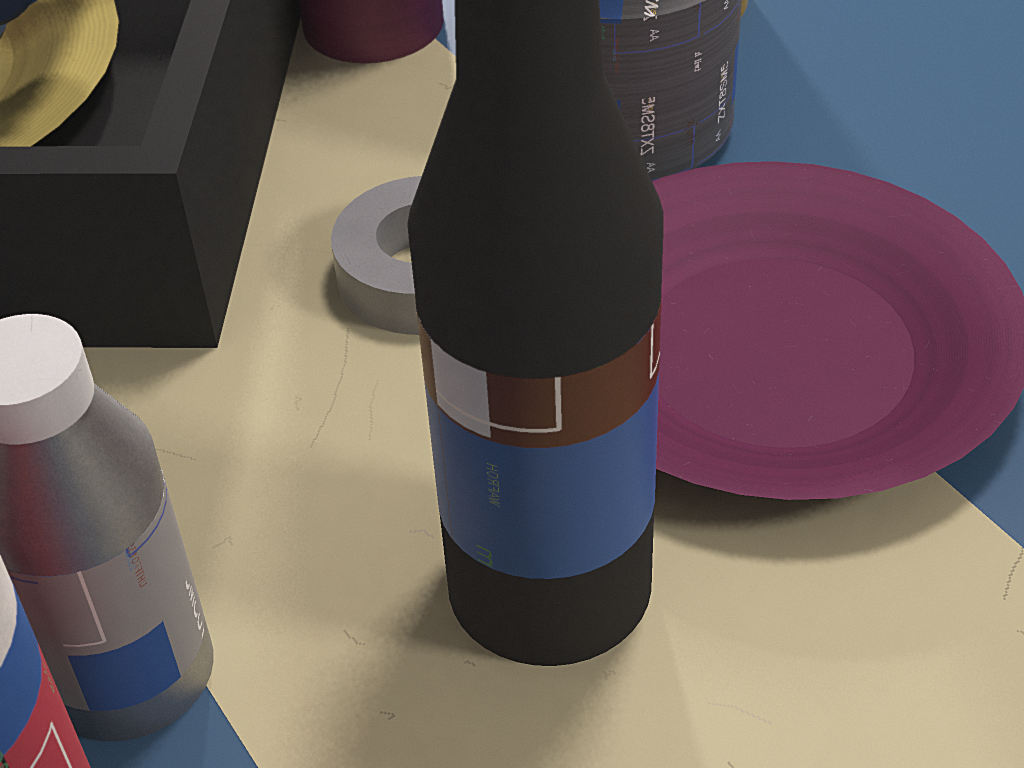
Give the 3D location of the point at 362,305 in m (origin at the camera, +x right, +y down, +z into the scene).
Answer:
(-0.051, -0.027, 0.555)

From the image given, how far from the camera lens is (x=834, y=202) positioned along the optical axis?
1.876 feet

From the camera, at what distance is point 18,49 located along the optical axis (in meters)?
0.673

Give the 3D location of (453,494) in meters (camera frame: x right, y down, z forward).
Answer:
(-0.015, 0.029, 0.423)

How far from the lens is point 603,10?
0.547m

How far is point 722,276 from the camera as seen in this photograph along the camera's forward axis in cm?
56.3

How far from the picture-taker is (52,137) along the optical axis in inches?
25.11

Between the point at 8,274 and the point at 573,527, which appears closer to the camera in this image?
the point at 573,527

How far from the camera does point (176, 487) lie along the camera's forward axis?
0.511 metres

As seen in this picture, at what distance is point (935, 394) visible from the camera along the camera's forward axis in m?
0.513

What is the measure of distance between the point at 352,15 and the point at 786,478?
0.285 meters

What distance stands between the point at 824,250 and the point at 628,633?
6.84 inches

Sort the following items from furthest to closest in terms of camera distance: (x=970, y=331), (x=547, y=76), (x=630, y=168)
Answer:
1. (x=970, y=331)
2. (x=630, y=168)
3. (x=547, y=76)

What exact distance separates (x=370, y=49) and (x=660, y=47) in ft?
0.508

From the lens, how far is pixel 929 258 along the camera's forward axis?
0.552 metres

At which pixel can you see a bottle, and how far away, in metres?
(94, 541), 0.390 metres

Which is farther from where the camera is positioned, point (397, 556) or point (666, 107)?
point (666, 107)

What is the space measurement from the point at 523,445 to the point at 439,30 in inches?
13.17
